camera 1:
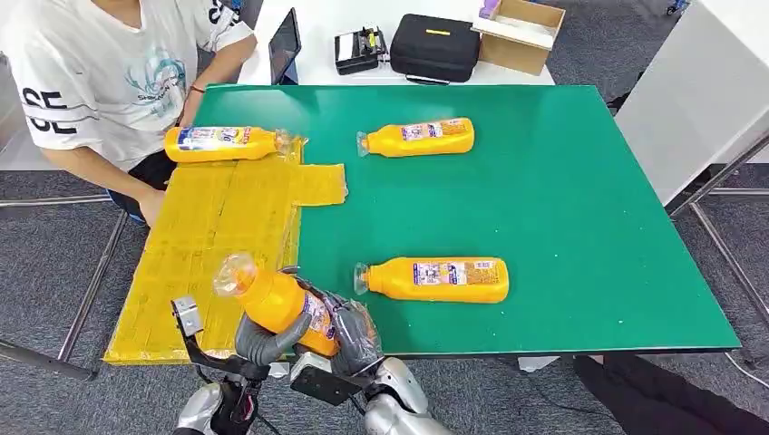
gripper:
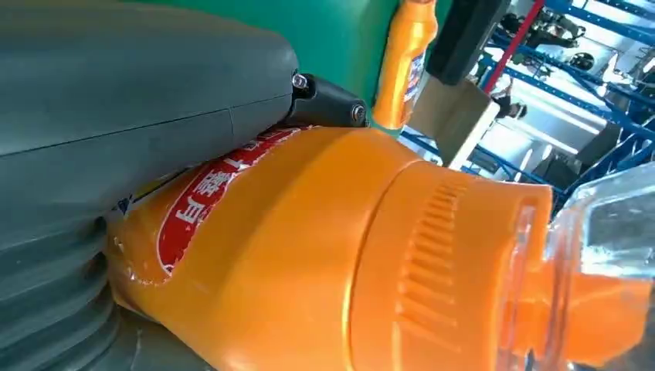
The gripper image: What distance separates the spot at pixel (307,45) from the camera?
about 39.6 cm
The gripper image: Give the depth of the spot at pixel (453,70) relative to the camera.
about 92.1 cm
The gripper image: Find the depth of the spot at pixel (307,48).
about 39.9 cm
